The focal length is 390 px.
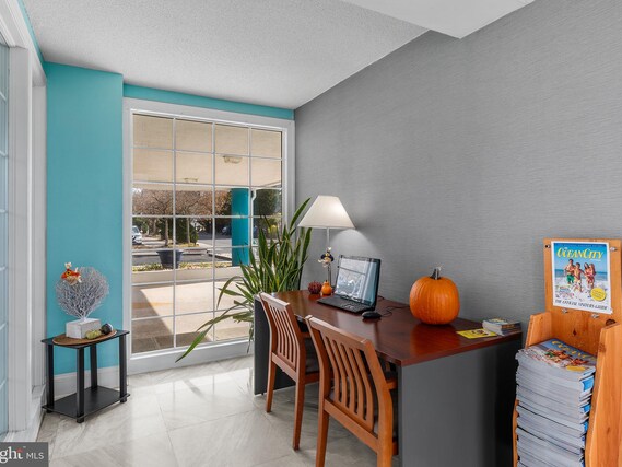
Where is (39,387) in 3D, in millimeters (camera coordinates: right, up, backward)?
(-2032, -1157, -3019)

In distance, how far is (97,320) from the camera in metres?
2.99

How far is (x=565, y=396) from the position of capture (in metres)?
1.48

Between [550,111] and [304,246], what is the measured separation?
2306 mm

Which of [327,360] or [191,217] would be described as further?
[191,217]

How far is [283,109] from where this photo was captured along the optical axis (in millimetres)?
4225

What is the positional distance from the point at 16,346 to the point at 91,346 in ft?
2.02

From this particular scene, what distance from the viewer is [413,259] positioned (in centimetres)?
268

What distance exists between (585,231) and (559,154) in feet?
1.24

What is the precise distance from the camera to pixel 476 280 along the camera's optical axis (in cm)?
224

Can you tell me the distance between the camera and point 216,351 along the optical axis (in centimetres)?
389

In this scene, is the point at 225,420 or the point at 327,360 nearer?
the point at 327,360

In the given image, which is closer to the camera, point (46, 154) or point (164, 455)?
point (164, 455)

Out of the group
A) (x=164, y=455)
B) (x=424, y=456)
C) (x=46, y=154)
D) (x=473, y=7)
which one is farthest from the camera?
(x=46, y=154)

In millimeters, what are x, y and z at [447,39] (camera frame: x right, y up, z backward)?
(844, 1192, -2401)

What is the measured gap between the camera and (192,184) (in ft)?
12.7

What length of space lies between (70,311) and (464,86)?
10.2 ft

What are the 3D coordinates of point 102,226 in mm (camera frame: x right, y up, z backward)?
(-1725, 55, -3313)

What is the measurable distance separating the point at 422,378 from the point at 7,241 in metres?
2.41

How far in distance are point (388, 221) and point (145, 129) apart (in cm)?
251

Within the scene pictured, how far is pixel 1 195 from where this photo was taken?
7.36 feet

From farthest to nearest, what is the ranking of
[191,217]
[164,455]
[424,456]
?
[191,217] > [164,455] > [424,456]

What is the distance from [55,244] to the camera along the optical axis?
3151mm
